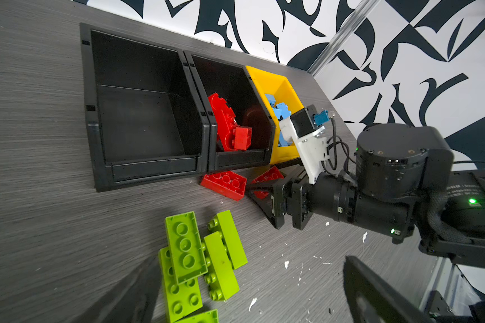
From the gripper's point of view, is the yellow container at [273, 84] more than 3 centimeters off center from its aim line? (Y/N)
Y
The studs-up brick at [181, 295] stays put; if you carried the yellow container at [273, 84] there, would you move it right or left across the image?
left
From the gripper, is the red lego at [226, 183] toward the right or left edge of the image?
left
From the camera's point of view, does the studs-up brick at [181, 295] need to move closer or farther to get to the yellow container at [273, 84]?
farther
